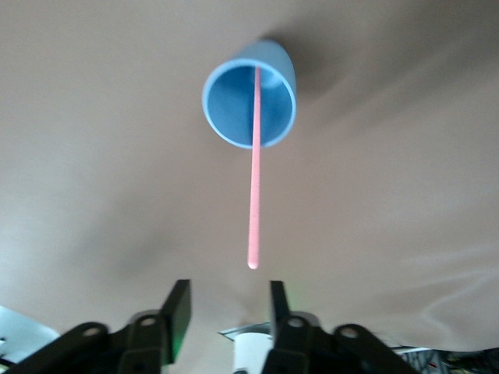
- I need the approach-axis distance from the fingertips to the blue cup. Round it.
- 16cm.
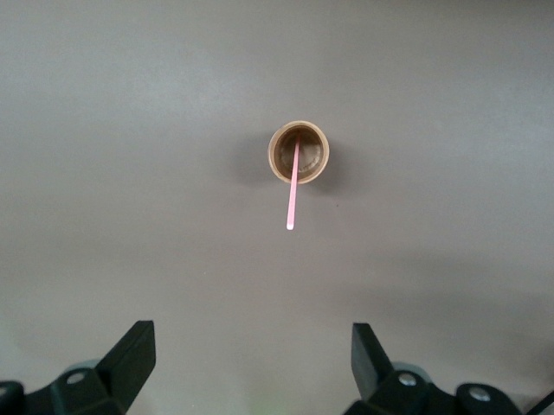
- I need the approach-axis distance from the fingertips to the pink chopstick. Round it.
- 35cm.
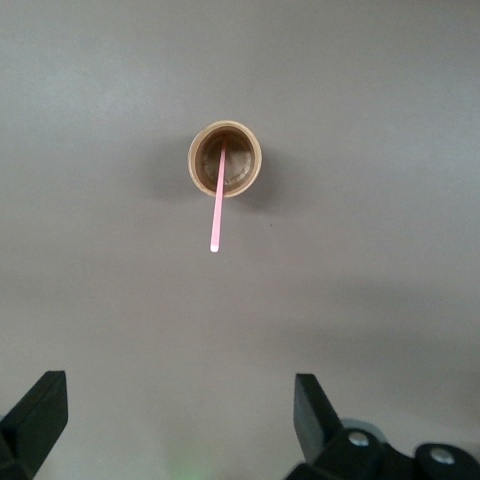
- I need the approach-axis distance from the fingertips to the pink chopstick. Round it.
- 31cm.
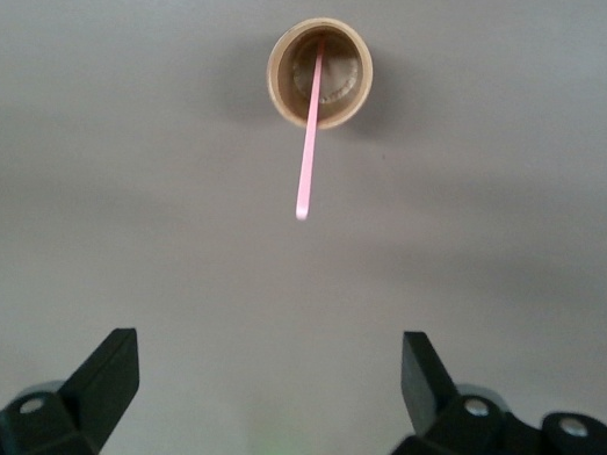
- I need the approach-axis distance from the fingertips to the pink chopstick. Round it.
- 21cm.
